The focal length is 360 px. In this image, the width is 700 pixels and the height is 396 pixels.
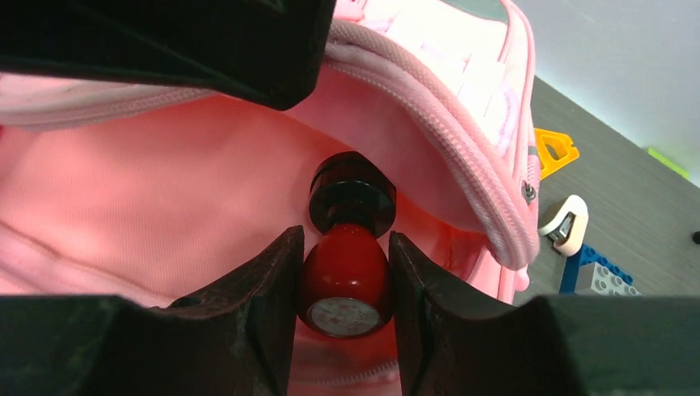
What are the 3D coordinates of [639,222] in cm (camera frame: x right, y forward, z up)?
(36.4, 44.8, -2.9)

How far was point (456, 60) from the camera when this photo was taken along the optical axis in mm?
246

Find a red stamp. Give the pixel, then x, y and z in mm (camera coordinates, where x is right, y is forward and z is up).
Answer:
(345,289), at (-2, 115, -29)

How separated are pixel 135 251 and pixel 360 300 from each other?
9.8 centimetres

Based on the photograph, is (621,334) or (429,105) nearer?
(621,334)

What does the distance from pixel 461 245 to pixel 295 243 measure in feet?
0.335

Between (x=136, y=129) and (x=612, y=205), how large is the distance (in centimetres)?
51.4

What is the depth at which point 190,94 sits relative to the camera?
0.101 metres

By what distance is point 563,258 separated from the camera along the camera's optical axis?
380mm

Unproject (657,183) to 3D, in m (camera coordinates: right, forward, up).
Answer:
(0.430, 0.497, 0.022)

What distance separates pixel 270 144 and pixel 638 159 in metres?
0.562

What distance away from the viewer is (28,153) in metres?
0.145

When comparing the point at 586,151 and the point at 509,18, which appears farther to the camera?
the point at 586,151

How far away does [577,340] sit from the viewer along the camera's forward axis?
3.3 centimetres

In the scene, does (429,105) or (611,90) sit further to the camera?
(611,90)

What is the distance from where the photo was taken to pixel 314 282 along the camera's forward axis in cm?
11.8

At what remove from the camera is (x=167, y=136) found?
0.538ft

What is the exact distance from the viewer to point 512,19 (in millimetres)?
285
